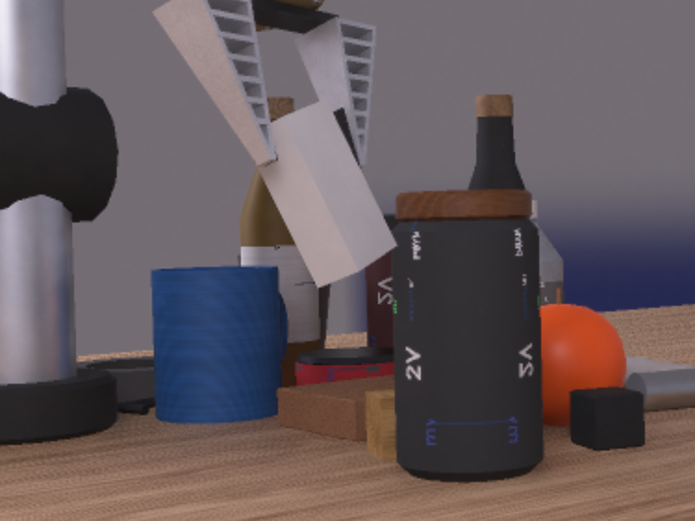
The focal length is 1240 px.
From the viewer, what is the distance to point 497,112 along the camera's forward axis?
3.235 ft

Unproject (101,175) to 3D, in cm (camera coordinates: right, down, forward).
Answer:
(-15.9, -5.5, 82.8)

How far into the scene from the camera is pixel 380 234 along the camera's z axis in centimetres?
60.6

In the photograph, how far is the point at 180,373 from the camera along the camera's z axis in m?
0.843

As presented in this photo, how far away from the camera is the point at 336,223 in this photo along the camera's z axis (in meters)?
0.581

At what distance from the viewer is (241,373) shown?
2.764 ft

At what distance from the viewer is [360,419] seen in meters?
0.746

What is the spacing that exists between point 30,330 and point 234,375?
5.20 inches

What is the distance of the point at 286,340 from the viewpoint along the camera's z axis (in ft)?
3.085

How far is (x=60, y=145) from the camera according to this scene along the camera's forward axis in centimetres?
80.6

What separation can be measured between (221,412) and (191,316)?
6.7 centimetres

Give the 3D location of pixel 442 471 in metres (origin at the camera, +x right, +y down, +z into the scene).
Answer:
(0.047, 0.104, 0.611)

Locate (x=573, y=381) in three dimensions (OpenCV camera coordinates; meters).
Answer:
(0.135, 0.072, 0.735)

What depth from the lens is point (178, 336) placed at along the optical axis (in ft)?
2.766

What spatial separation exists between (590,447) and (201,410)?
0.911 ft

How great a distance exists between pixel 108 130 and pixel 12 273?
11.1 centimetres
